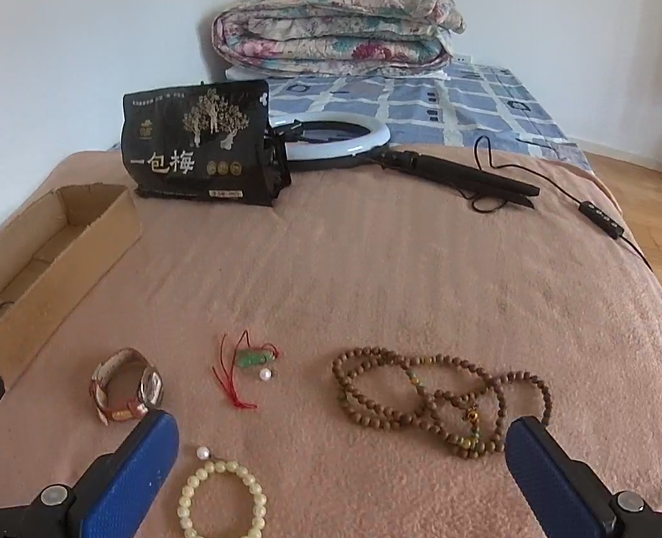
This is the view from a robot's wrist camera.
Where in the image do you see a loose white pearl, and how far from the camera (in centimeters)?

(205, 453), 23 cm

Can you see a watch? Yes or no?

Yes.

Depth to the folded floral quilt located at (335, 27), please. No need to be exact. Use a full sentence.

From the viewpoint of this photo, the folded floral quilt located at (335, 27) is 101 cm away.

